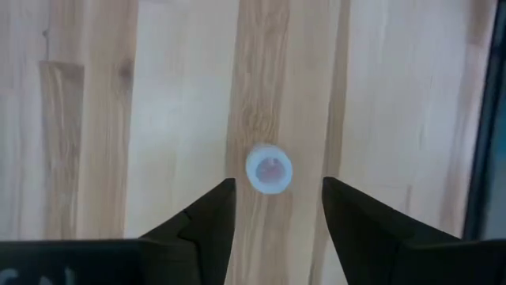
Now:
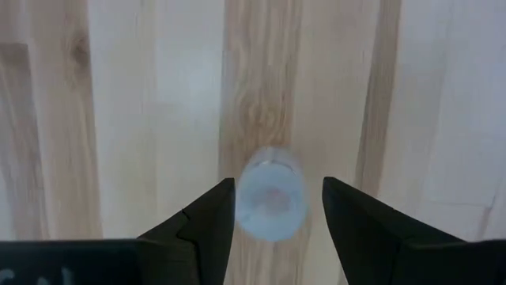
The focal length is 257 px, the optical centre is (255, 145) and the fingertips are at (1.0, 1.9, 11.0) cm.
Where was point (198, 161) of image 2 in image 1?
[210, 157]
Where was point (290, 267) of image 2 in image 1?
[277, 237]
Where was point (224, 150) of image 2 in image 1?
[229, 148]
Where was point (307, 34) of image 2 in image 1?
[289, 67]
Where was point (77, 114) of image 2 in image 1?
[116, 118]
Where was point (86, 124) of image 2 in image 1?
[123, 127]
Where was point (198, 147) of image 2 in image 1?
[210, 146]
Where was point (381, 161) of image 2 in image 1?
[340, 153]
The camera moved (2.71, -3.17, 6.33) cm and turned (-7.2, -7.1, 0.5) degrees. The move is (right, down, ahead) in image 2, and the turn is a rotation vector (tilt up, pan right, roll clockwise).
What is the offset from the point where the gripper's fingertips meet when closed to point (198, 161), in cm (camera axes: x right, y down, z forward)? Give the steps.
In image 1: (210, 157)
Lens distortion: small
With the camera's turn undone = (210, 157) rotated by (7.2, 7.1, -0.5) degrees = (242, 125)
Shift in x = 242 - 198 = 44 px
Pixels from centre = 242 - 255 = -13 px
Depth = (focal length * move right - pixels from centre * move ahead) / shift = (257 * 2.71 - (-13) * 6.33) / 44 = (696.47 - (-82.29)) / 44 = 778.76 / 44 = 17.7 cm
Right of the camera = (x - centre x) * depth / focal length = (198 - 255) * 17.7 / 257 = -3.9 cm
Down from the camera = (y - centre y) * depth / focal length = (161 - 145) * 17.7 / 257 = 1.1 cm
Offset = (right, down, depth) - fingertips = (-3.9, 1.1, 17.7) - (1.0, 1.9, 11.0) = (-4.9, -0.8, 6.7) cm
Between the fingers? no
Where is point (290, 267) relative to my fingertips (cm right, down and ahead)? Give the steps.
In image 1: (277, 237)
Lens distortion: small
With the camera's turn undone = (277, 237) rotated by (7.2, 7.1, -0.5) degrees = (309, 203)
Shift in y = 203 - 267 = -64 px
Pixels from centre = 203 - 145 = 58 px
Depth = (focal length * move down - pixels from centre * move ahead) / shift = (257 * (-3.17) - 58 * 6.33) / (-64) = (-814.69 - 367.14) / (-64) = -1181.83 / (-64) = 18.5 cm
Right of the camera: about 2.5 cm
Down from the camera: about 8.9 cm
Offset = (right, down, depth) - fingertips = (2.5, 8.9, 18.5) - (1.0, 1.9, 11.0) = (1.5, 7.0, 7.5) cm
Between the fingers? no
